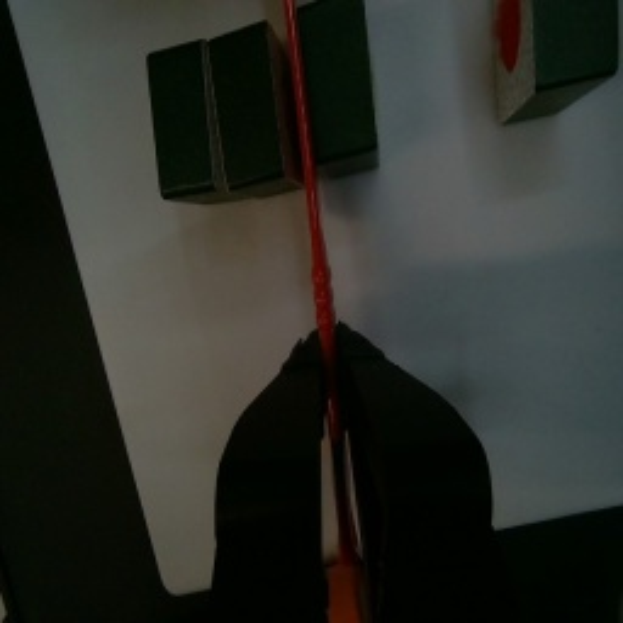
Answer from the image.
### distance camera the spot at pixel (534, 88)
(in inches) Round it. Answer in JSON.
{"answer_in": 4}

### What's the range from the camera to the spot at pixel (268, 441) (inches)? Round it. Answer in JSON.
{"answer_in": 3}

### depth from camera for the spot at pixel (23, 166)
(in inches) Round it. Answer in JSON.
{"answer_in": 7}

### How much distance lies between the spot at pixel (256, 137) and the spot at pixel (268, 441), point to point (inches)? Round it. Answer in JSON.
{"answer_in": 3}

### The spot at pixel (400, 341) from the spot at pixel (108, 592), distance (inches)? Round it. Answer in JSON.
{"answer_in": 7}

